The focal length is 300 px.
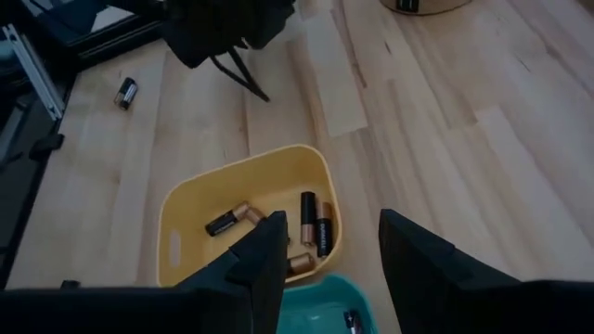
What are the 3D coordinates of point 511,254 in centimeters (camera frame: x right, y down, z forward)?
(15.8, 6.4, 22.3)

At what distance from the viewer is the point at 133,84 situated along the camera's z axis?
46.6 cm

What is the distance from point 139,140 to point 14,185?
0.731ft

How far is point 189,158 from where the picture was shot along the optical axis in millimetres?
369

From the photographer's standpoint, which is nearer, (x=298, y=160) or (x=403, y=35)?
(x=298, y=160)

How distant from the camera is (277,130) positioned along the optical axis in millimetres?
347

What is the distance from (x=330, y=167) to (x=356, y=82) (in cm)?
11.0

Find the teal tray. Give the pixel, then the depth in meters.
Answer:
(319, 306), 0.244 meters

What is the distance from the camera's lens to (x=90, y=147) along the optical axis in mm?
440

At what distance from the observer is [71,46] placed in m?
0.531

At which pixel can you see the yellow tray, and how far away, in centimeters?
(176, 243), 27.2 centimeters

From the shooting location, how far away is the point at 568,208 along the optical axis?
0.225 m

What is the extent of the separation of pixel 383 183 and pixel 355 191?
0.087 ft

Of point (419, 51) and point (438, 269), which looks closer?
point (438, 269)

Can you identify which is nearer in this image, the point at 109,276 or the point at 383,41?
the point at 109,276

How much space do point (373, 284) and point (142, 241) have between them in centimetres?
25.0

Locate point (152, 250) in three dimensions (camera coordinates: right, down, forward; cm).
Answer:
(-15.8, 8.8, 32.3)

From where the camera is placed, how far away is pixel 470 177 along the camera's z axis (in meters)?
0.258

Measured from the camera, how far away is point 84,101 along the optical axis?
0.502 metres
